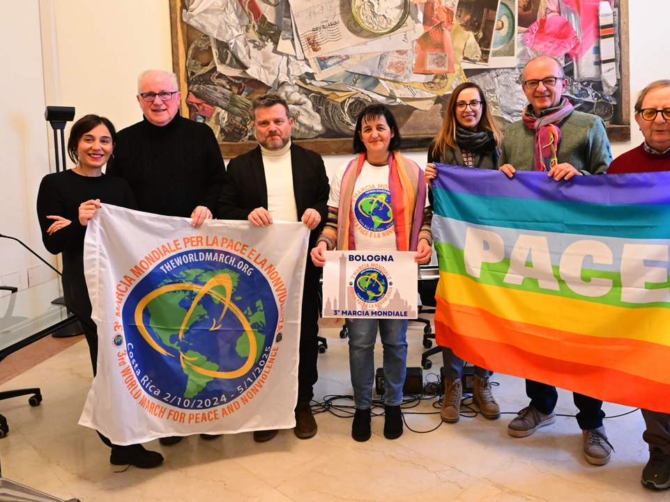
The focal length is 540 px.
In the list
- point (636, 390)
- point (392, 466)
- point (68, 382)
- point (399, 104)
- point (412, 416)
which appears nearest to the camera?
point (636, 390)

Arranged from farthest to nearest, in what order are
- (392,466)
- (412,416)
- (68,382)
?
(68,382), (412,416), (392,466)

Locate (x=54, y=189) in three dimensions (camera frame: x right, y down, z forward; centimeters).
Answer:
(-114, -25, 226)

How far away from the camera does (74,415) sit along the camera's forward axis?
2945 millimetres

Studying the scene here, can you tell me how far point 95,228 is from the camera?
2.16m

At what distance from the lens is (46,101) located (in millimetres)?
4914

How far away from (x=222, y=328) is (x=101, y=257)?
560mm

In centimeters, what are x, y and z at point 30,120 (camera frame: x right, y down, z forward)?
(-258, -111, 474)

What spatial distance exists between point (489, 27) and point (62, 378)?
12.9ft

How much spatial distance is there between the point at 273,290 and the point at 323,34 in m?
2.79

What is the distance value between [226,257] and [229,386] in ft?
1.82

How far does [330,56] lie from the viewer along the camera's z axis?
438cm

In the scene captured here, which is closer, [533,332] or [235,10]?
[533,332]

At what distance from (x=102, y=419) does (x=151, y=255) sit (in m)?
0.66

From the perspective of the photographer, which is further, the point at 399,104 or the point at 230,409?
the point at 399,104

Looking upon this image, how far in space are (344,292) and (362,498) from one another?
2.71ft

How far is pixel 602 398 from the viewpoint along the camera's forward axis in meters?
1.98

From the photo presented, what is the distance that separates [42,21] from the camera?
4799 millimetres

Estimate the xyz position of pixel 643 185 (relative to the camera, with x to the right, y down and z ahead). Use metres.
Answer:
(1.13, -0.24, 1.91)

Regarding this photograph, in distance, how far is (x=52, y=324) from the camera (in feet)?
8.03

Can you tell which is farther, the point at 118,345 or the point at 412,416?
the point at 412,416

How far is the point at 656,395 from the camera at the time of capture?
1.84m

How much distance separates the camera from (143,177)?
96.1 inches
